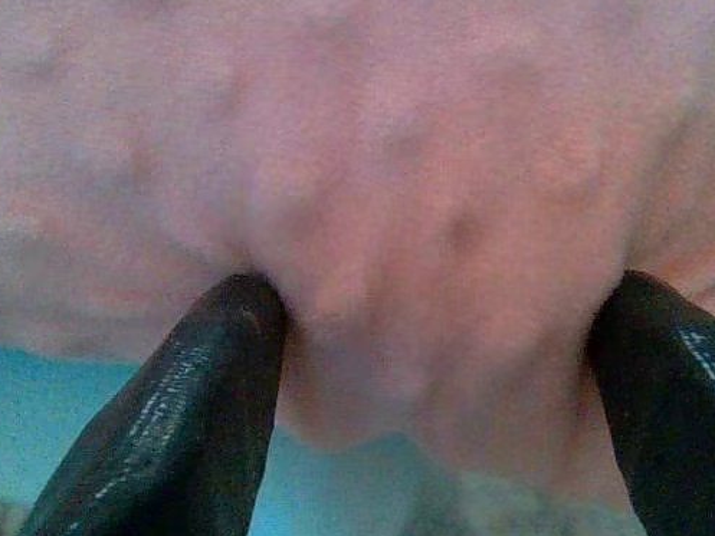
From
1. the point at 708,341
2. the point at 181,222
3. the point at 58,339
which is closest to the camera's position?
the point at 708,341

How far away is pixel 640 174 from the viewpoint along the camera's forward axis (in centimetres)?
8.0

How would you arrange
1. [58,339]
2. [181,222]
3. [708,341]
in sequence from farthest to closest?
[58,339] → [181,222] → [708,341]

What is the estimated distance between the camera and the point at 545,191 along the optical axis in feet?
0.252

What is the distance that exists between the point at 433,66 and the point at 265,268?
37 millimetres

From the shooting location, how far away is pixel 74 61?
0.086 meters

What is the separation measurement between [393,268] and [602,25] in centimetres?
4.4

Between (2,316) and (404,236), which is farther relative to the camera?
(2,316)

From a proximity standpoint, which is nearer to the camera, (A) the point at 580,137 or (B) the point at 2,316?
(A) the point at 580,137

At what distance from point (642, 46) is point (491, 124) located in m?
0.025

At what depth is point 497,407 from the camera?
0.299ft

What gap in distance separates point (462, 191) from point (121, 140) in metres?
0.050

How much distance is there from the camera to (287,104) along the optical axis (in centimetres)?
7.9

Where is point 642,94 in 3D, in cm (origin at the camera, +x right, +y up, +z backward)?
(4.0, 2.4, -7.8)

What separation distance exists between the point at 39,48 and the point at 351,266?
0.056m

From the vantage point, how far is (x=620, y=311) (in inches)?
3.15

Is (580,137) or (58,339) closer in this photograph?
(580,137)

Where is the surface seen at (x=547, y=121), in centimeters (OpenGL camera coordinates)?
(2.6, 2.0, -7.6)

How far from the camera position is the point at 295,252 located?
3.25 inches

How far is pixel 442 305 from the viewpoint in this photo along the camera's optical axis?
0.081 meters

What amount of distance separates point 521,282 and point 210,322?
4.2 centimetres

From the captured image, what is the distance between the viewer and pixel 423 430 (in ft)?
0.322

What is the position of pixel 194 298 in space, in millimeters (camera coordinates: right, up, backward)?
(-27, -5, -98)
